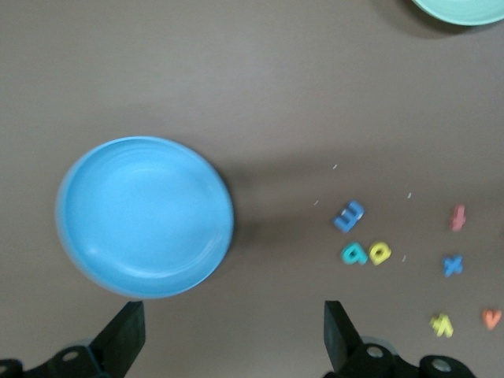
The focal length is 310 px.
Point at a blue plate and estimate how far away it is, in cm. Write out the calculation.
Location: (144, 208)
Edges: (144, 136), (144, 297)
Size in pixels = 297 - 136 = 161 px
Physical size ≈ 19.8 cm
Depth = focal length · physical size / size in pixels = 310 · 19.8 / 161 = 38.1 cm
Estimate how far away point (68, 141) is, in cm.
35.5
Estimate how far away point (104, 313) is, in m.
0.406
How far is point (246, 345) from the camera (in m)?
0.428
